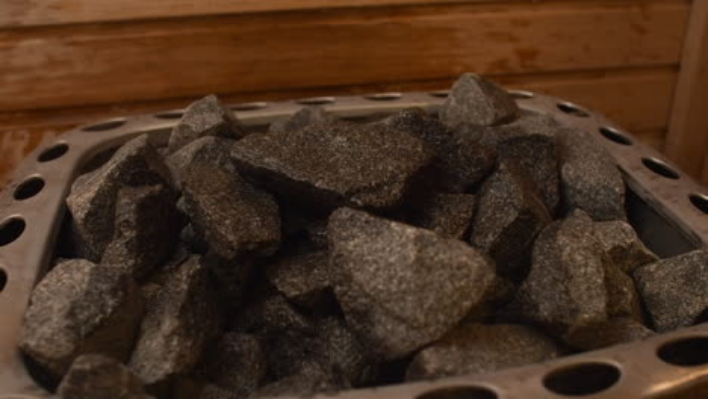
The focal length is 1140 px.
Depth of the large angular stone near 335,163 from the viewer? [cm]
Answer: 69.3 centimetres
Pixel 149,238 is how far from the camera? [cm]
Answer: 69.7 centimetres
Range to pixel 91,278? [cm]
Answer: 63.3 centimetres
